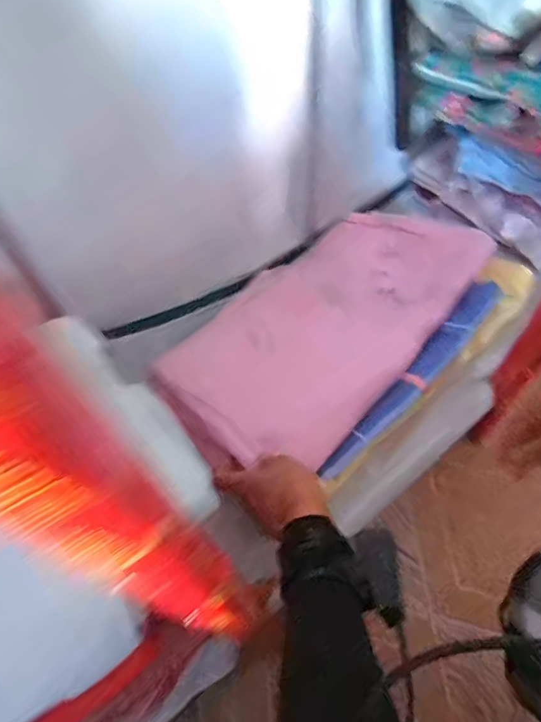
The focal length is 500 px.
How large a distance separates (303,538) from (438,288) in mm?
444

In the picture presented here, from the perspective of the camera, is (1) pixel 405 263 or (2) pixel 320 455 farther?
(1) pixel 405 263

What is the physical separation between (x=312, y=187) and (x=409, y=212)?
0.848 ft

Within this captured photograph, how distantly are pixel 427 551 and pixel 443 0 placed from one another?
754 millimetres

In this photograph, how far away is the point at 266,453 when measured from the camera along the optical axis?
0.593 meters

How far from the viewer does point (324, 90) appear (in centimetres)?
67.5

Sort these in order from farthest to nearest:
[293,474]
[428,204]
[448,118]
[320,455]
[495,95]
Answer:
1. [428,204]
2. [448,118]
3. [495,95]
4. [320,455]
5. [293,474]

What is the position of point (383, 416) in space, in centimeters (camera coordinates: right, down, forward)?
(14.4, 6.9, 62.5)

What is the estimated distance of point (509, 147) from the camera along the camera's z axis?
0.755 metres

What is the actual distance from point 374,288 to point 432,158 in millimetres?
346

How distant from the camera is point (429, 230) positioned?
77.4cm

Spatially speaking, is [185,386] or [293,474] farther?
[185,386]

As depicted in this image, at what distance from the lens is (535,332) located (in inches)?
19.66

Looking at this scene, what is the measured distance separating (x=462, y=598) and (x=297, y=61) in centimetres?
73.0

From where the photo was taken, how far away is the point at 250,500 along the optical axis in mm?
527

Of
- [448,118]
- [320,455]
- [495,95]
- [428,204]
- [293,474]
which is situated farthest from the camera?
[428,204]

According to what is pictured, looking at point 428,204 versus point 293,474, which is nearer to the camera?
point 293,474

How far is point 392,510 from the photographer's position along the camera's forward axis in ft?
2.306

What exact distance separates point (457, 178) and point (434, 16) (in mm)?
258

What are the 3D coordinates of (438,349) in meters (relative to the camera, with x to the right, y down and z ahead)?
(0.229, -0.016, 0.664)

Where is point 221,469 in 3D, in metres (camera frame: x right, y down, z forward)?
(-0.053, 0.123, 0.590)

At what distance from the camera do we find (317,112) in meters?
0.689

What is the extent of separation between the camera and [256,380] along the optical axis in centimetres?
62.7
